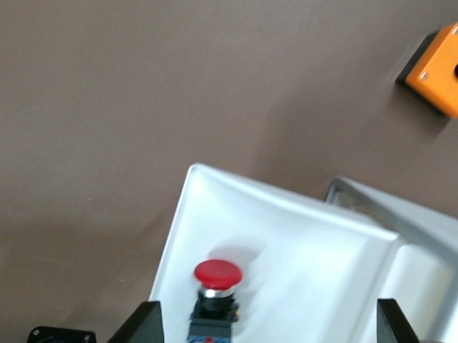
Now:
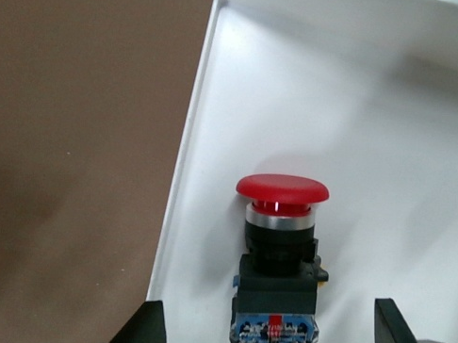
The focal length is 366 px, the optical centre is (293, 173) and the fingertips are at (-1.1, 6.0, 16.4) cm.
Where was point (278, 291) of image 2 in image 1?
[211, 326]
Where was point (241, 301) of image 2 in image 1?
[192, 329]
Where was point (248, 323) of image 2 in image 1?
[195, 340]
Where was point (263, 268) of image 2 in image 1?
[204, 313]
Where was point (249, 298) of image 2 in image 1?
[196, 328]
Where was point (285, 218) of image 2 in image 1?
[216, 291]
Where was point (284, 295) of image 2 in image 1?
[214, 328]
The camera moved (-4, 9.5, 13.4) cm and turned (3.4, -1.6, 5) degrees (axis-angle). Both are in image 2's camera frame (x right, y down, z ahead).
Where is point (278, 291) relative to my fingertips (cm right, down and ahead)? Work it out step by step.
Same point in image 1: (211, 326)
Lens distortion: small
Without the rotation = (211, 326) rotated by (-3.4, 1.6, -5) degrees = (234, 358)
Parallax in y = 358 - 291 = 67 px
Pixels from centre = 358 - 173 = 185 px
Depth = (focal length × move down - pixels from centre × move ahead) / parallax = (366 × 9.5 - 185 × 13.4) / 67 = (3477 - 2479) / 67 = 998 / 67 = 14.9 cm
Right of the camera = (x - centre x) × depth / focal length = (278 - 293) × 14.9 / 366 = -0.6 cm
Down from the camera = (y - centre y) × depth / focal length = (291 - 173) × 14.9 / 366 = 4.8 cm
Offset = (right, down, depth) - fingertips = (-0.6, 4.8, 14.9) - (-1.1, 6.0, 16.4) = (0.5, -1.2, -1.5) cm
Would the fingertips close on that exact spot? maybe
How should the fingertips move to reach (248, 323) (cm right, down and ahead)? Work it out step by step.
Same point in image 1: (195, 340)
Lens distortion: small
Without the rotation = (195, 340) rotated by (-3.4, 1.6, -5) degrees = (219, 374)
Parallax in y = 374 - 323 = 51 px
Pixels from centre = 374 - 173 = 201 px
Depth = (focal length × move down - pixels from centre × move ahead) / parallax = (366 × 9.5 - 201 × 13.4) / 51 = (3477 - 2693.4) / 51 = 783.6 / 51 = 15.4 cm
Right of the camera = (x - centre x) × depth / focal length = (248 - 293) × 15.4 / 366 = -1.9 cm
Down from the camera = (y - centre y) × depth / focal length = (323 - 173) × 15.4 / 366 = 6.3 cm
Offset = (right, down, depth) - fingertips = (-1.9, 6.3, 15.4) - (-1.1, 6.0, 16.4) = (-0.8, 0.3, -1.0) cm
Would the fingertips close on that exact spot? yes
